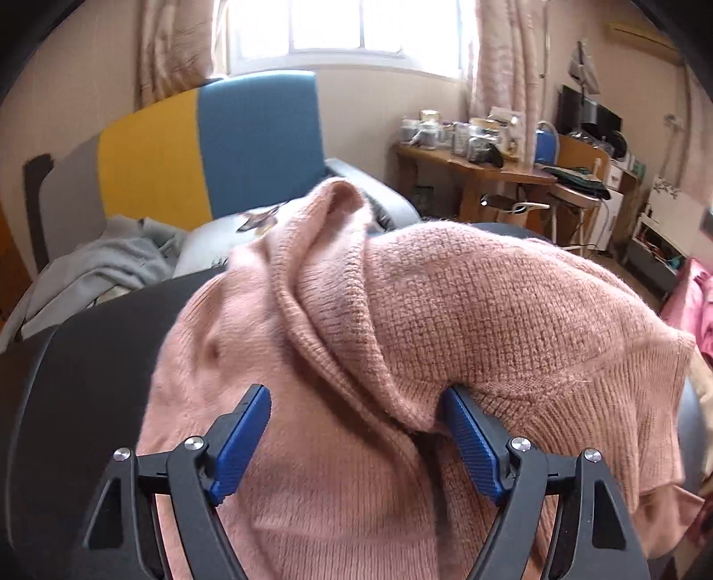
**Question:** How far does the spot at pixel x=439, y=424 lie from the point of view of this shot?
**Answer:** 0.093m

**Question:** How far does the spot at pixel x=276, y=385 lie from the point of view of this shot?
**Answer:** 0.114m

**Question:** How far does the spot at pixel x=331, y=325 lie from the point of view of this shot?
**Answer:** 0.100m

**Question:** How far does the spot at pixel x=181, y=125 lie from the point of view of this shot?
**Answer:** 0.501m

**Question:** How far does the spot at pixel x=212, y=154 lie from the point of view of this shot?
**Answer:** 0.576m

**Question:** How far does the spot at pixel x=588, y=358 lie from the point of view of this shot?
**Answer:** 0.074m

